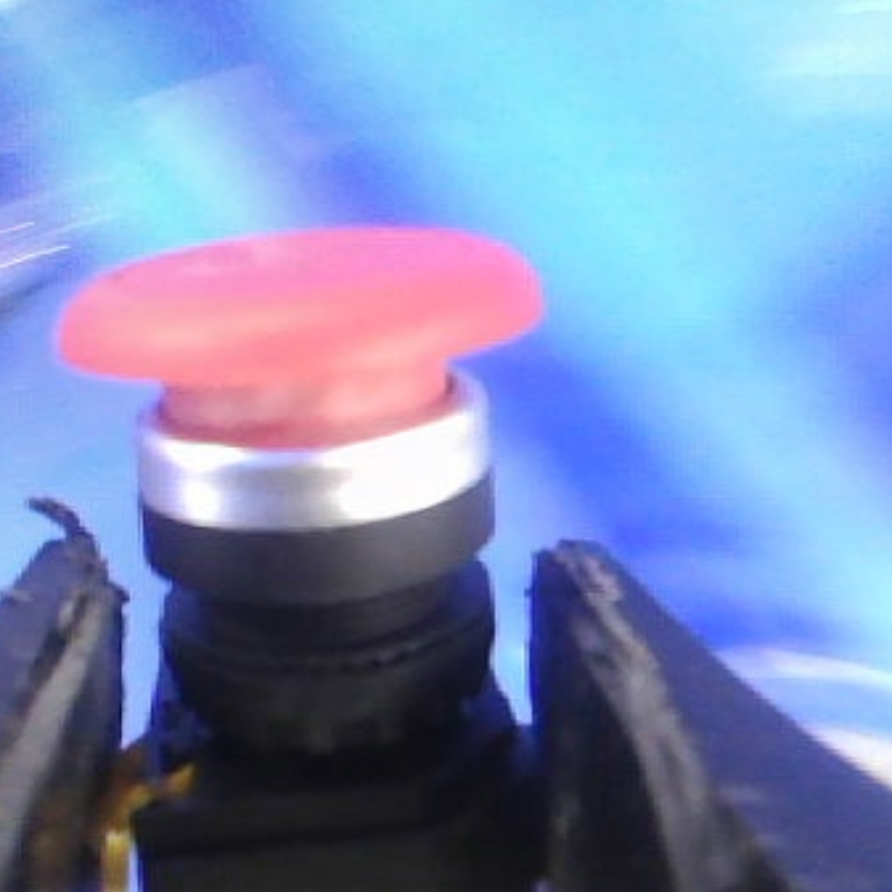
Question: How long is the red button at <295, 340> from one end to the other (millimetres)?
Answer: roughly 34 millimetres

